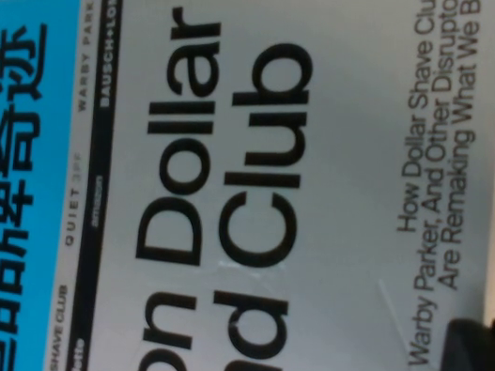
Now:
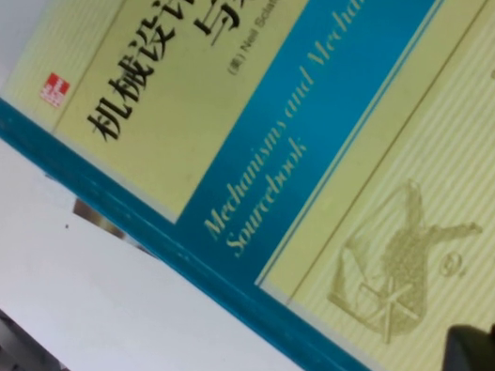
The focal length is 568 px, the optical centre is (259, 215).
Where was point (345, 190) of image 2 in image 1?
out of view
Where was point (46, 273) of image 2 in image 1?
out of view
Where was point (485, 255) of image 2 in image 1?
out of view
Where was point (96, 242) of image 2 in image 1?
out of view
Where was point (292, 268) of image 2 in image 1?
out of view
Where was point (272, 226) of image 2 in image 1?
out of view
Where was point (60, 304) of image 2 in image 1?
out of view
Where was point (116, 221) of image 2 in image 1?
out of view
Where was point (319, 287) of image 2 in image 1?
out of view
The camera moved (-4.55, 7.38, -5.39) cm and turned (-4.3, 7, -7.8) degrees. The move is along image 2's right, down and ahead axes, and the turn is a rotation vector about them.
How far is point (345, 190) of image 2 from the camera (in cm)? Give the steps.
Same point in image 1: out of view, so can't triangulate
Estimated depth ≈ 21.6 cm
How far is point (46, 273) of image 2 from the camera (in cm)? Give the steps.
Same point in image 1: out of view, so can't triangulate
Estimated depth ≈ 39.1 cm
